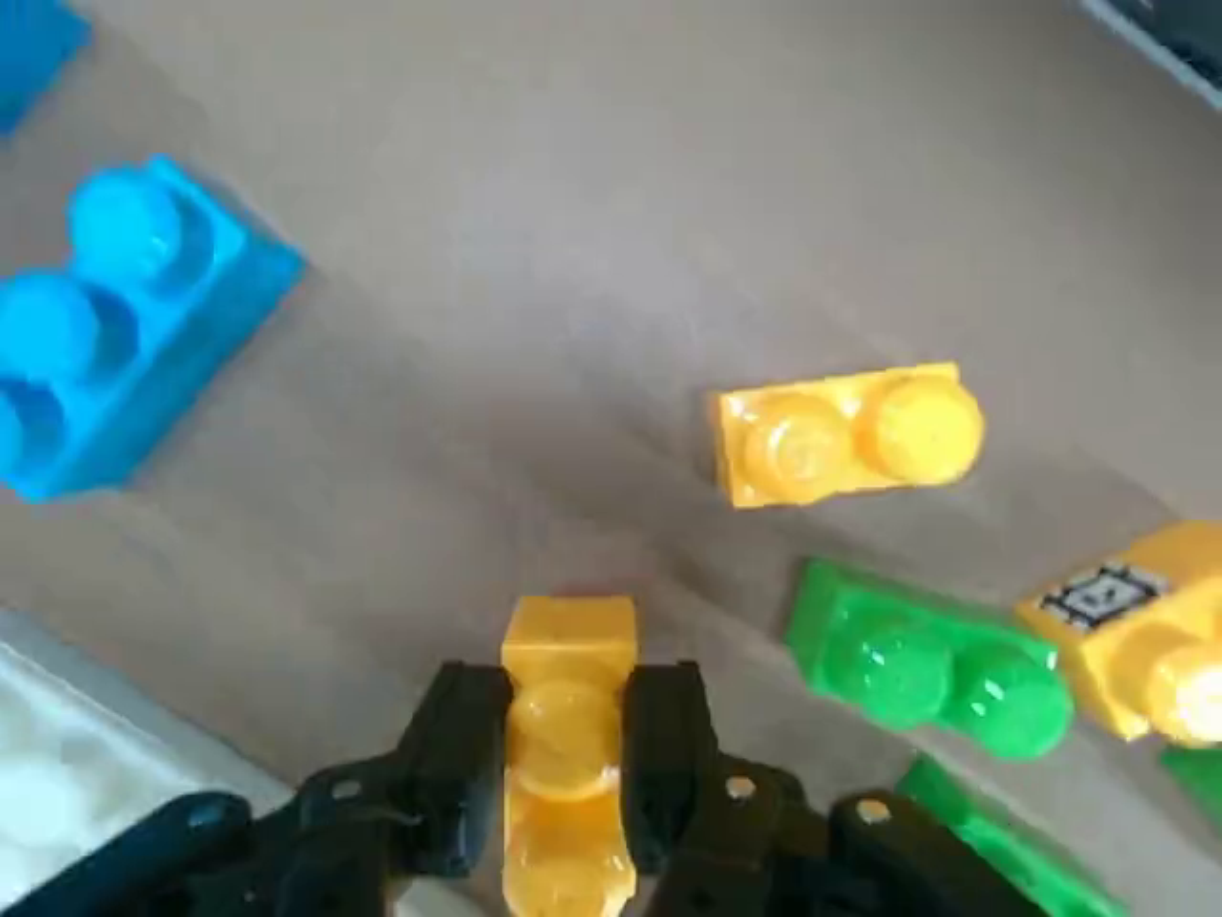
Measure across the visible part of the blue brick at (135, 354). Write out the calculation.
Real span ≈ 5.7 cm
Edge pixels: (40, 270), (191, 404)
Span in pixels = √((191 − 40)² + (404 − 270)²) = 202 px
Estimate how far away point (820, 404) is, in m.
0.18
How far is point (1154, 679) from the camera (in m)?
0.18
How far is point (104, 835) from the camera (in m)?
0.21
